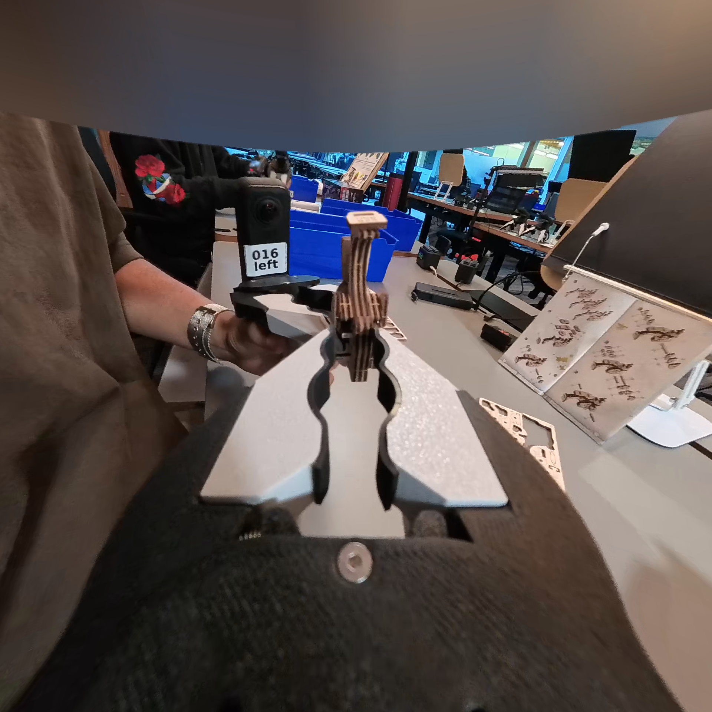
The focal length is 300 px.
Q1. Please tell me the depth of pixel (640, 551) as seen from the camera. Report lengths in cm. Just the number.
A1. 25.5

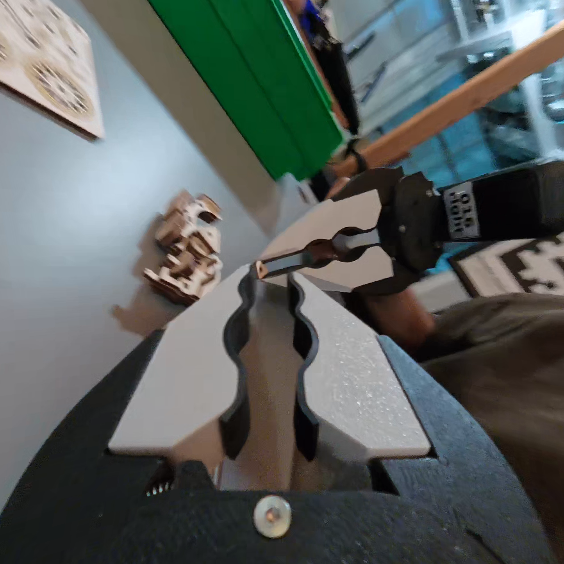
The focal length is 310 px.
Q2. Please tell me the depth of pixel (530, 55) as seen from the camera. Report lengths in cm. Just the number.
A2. 224.0

